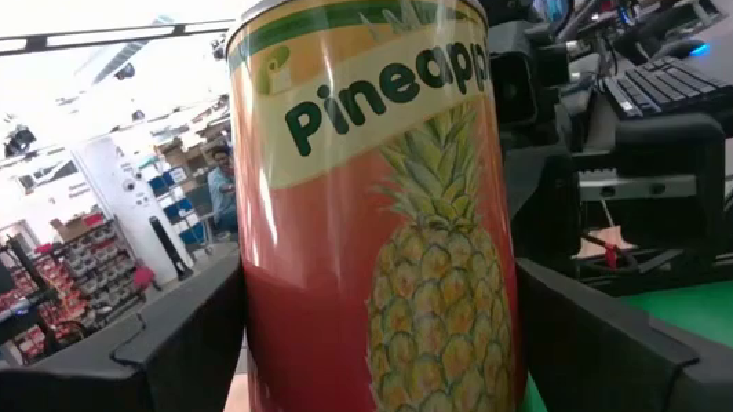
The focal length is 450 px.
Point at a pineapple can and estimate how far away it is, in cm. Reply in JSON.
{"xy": [375, 208], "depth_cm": 8.1}
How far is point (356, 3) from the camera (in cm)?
8.4
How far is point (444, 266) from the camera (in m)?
0.081
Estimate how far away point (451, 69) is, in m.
0.088
